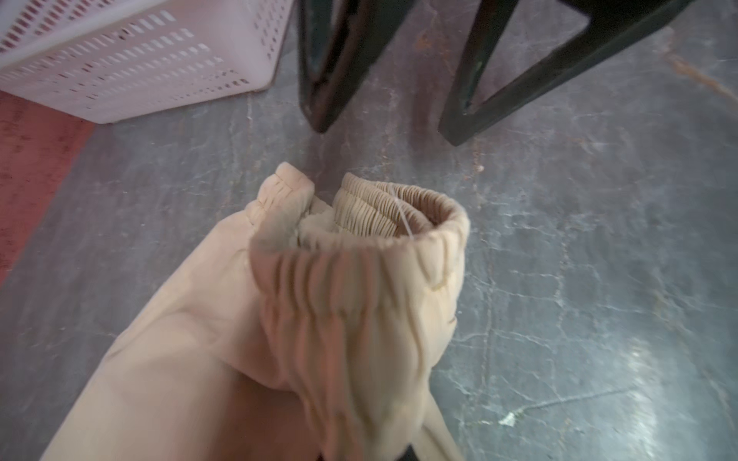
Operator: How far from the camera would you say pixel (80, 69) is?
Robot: 0.23 m
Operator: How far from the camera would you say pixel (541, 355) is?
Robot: 0.13 m
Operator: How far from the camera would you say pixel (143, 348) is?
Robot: 0.17 m
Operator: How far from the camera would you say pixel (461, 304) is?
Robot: 0.14 m
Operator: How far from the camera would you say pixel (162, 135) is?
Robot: 0.29 m
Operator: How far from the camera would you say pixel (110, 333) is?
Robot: 0.22 m
